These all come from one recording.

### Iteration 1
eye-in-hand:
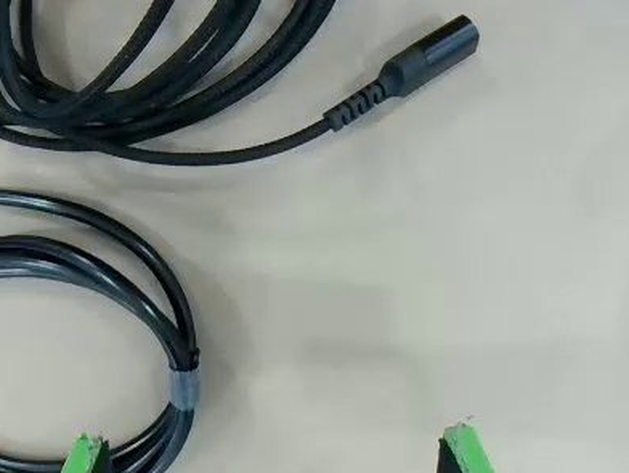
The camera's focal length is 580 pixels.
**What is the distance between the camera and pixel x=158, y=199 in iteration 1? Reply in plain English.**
Its depth is about 8 in.


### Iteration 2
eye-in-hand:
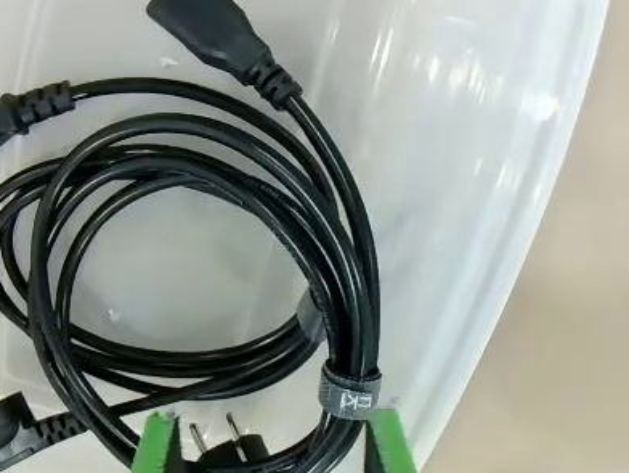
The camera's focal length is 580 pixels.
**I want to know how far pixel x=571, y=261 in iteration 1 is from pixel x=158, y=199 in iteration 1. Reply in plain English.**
6 in or so.

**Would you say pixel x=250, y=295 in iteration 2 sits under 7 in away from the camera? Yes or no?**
no


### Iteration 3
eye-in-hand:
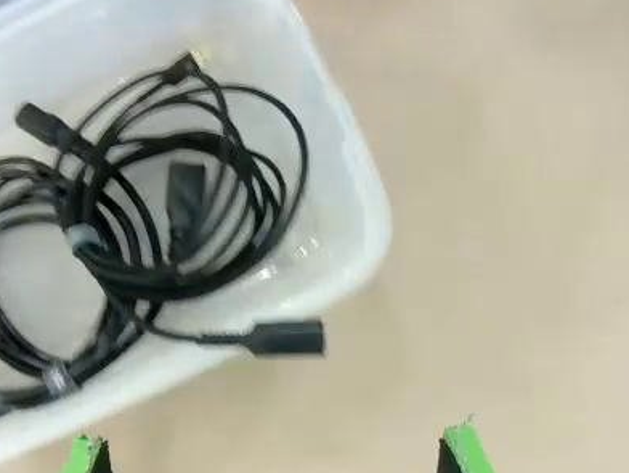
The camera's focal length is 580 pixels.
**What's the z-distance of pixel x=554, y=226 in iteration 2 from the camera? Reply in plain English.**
Roughly 11 in from the viewpoint.

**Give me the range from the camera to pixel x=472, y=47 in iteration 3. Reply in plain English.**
That's 16 in.

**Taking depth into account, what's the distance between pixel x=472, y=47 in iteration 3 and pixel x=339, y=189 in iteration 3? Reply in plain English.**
About 7 in.

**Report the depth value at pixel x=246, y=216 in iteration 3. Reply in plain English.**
Somewhere near 14 in.

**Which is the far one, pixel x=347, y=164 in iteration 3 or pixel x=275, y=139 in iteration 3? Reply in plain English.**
Farther: pixel x=275, y=139 in iteration 3

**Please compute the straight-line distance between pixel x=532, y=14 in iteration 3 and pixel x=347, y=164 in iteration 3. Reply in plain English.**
About 10 in.

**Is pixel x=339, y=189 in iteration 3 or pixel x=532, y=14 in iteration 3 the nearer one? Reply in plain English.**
Pixel x=339, y=189 in iteration 3, I think.

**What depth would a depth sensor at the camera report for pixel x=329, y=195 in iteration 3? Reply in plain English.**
12 in or so.

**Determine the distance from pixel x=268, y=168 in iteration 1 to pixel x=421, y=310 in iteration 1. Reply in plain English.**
About 3 in, straight-line.

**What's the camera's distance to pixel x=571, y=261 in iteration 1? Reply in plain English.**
That's 8 in.

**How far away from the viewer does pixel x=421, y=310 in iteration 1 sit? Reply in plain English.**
It's 8 in away.

